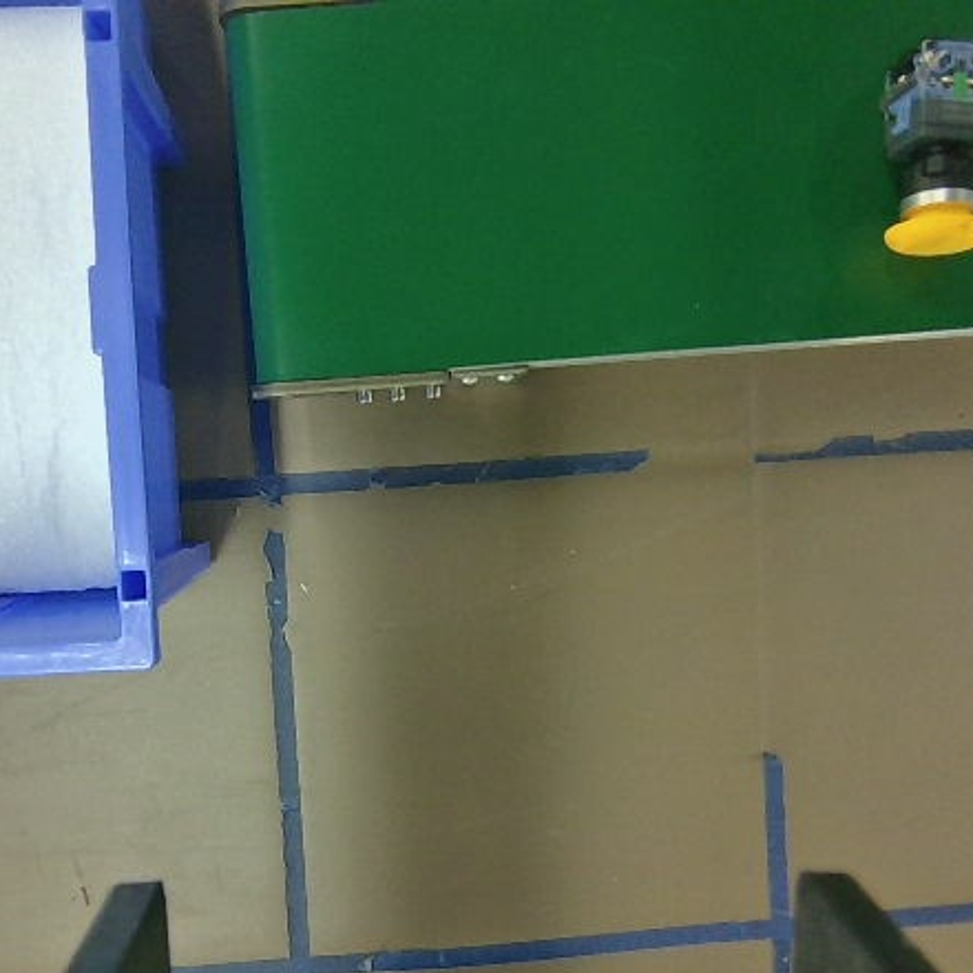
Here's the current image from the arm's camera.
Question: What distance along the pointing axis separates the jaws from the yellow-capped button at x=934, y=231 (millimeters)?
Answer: approx. 261 millimeters

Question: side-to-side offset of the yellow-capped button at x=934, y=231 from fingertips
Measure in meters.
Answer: right: 0.202 meters

